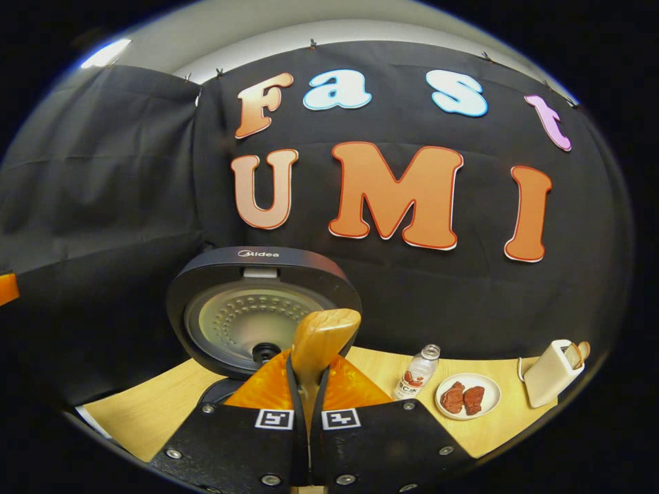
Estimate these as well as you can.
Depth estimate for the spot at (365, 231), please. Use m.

approx. 0.625 meters

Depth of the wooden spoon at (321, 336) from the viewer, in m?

approx. 0.098 meters

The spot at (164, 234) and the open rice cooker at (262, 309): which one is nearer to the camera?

the open rice cooker at (262, 309)

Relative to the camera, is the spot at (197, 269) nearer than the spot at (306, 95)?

yes

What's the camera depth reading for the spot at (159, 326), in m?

approx. 0.644 meters

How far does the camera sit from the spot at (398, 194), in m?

approx. 0.566 meters

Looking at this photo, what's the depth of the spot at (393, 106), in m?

approx. 0.514 meters

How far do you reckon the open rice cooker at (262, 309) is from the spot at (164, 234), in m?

approx. 0.764 meters

